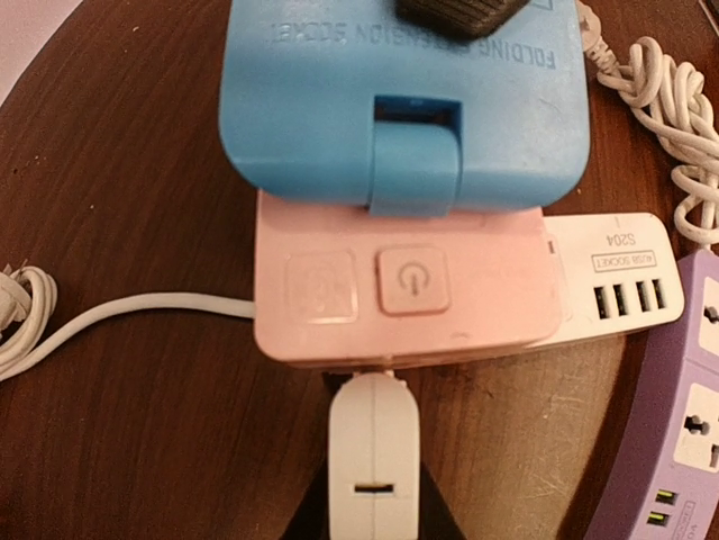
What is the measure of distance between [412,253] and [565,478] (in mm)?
137

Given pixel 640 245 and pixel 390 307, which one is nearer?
pixel 390 307

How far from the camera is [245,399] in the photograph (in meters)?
0.150

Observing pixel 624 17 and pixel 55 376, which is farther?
pixel 624 17

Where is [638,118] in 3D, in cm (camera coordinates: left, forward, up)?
(-16.4, 17.6, 9.9)

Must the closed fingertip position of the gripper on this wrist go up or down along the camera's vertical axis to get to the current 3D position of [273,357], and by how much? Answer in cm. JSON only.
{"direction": "up", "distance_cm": 3.9}

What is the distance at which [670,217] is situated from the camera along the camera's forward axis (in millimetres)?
164

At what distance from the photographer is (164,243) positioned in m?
0.172

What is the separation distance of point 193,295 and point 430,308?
13.1 centimetres

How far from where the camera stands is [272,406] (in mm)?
149

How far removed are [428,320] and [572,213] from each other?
0.141 meters

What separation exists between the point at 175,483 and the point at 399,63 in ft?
0.588

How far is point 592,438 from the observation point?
0.454 feet

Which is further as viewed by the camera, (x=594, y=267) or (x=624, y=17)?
(x=624, y=17)

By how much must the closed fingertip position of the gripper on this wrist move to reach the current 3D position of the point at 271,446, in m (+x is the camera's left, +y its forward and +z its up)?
(0.042, 0.051, -0.016)

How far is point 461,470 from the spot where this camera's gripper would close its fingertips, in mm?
63

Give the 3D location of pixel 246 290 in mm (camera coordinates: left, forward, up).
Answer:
(55, 163, -4)

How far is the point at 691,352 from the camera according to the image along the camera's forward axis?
0.381 ft

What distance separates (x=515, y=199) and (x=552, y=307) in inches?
0.87

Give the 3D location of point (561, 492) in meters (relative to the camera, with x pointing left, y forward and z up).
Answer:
(-0.084, 0.133, -0.092)

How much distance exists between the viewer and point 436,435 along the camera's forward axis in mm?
143

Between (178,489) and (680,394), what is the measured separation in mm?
220

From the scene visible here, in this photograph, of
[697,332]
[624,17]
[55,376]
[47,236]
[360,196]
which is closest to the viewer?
[360,196]

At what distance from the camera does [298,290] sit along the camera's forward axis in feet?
0.221

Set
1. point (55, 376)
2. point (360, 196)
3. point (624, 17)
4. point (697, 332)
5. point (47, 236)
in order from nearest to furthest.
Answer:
point (360, 196) → point (697, 332) → point (55, 376) → point (47, 236) → point (624, 17)

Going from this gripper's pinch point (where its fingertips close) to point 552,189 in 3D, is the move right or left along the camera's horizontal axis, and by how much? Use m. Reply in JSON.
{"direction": "right", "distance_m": 0.031}

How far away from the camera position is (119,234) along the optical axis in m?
0.175
